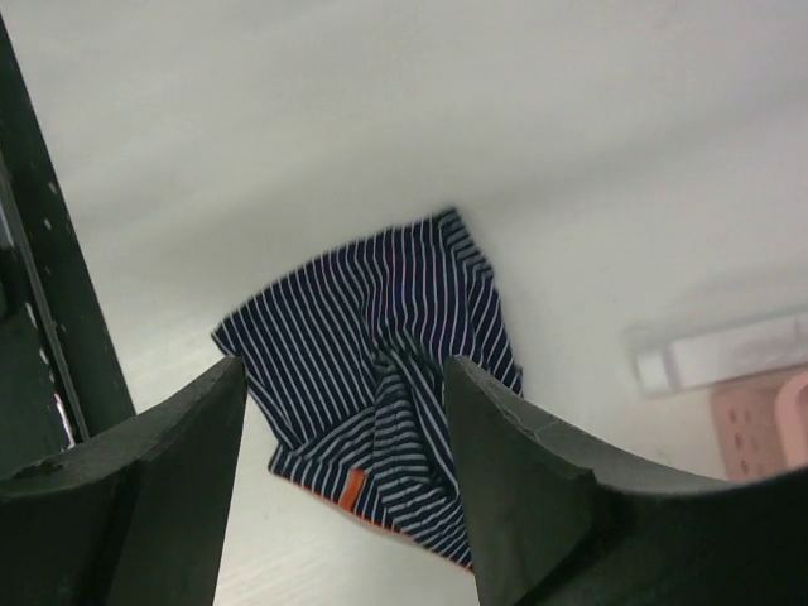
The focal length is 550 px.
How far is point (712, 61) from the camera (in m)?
0.37
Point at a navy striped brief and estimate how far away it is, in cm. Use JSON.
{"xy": [346, 335], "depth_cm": 35.5}
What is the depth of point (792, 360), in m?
0.32
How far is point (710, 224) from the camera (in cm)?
35.6
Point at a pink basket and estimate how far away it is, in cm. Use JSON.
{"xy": [788, 422], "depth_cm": 25.8}
